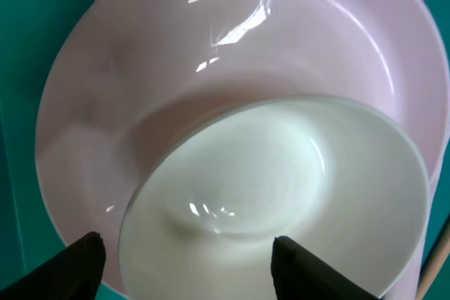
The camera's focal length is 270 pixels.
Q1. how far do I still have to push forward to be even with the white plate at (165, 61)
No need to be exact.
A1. 0.05 m

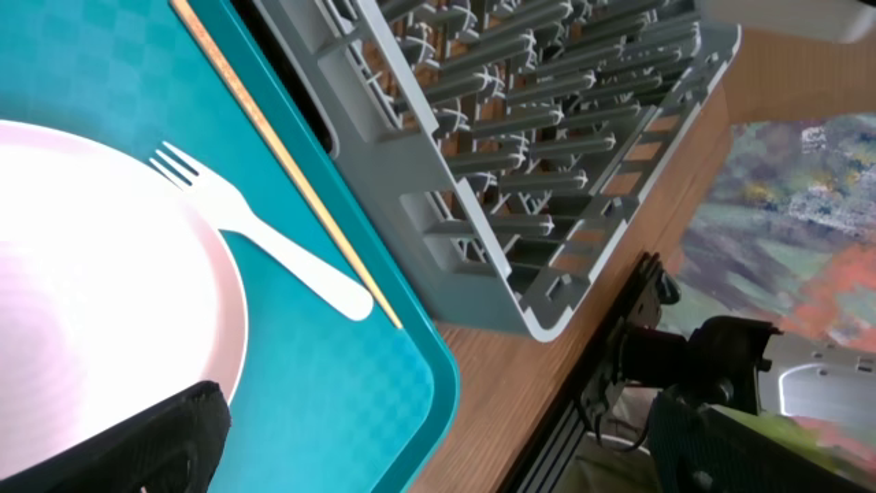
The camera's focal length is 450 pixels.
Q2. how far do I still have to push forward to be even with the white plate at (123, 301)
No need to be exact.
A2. 0.11 m

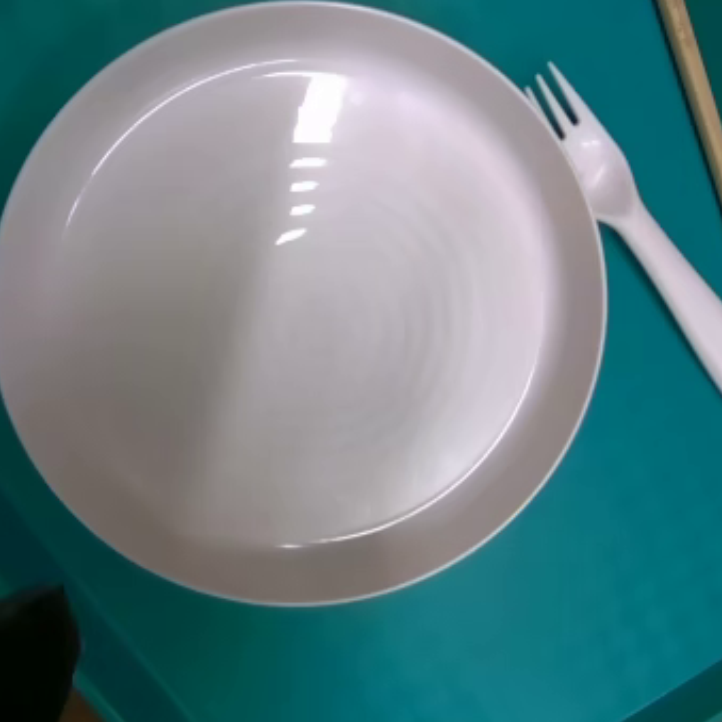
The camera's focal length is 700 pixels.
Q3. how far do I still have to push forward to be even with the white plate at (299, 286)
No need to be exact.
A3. 0.14 m

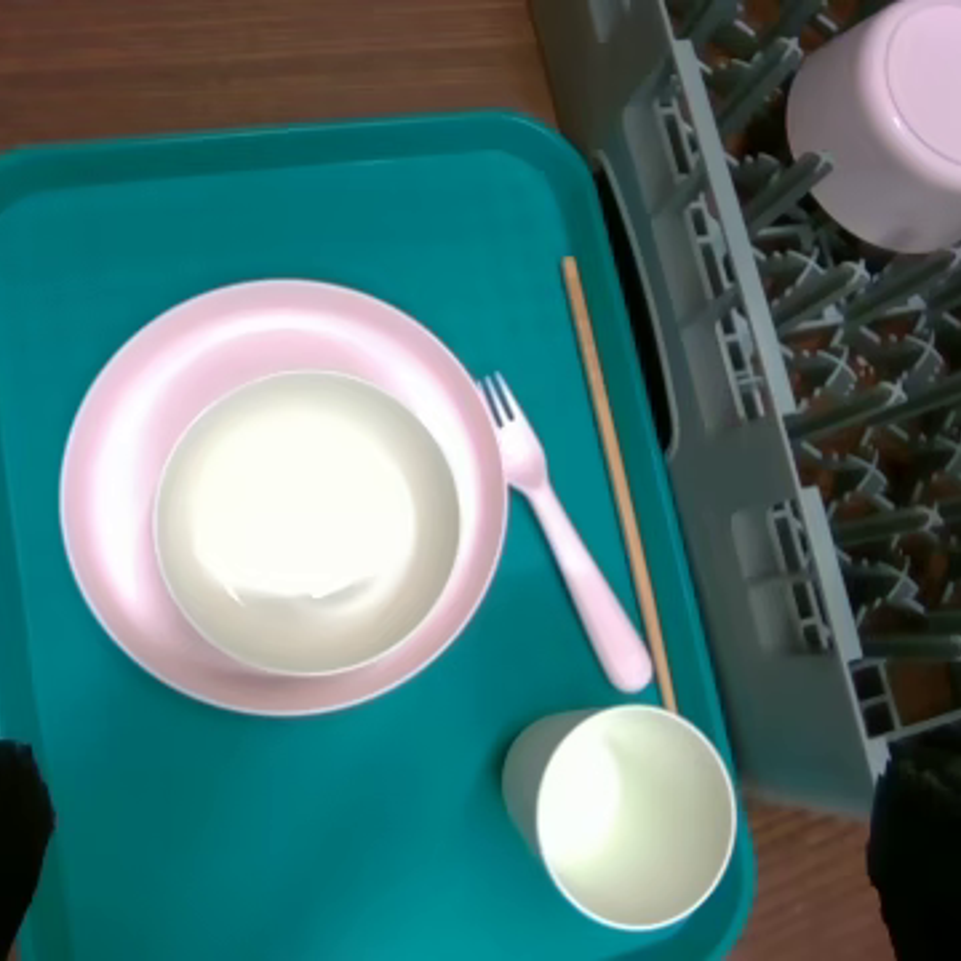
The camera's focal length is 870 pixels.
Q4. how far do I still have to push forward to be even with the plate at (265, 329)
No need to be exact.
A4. 0.31 m

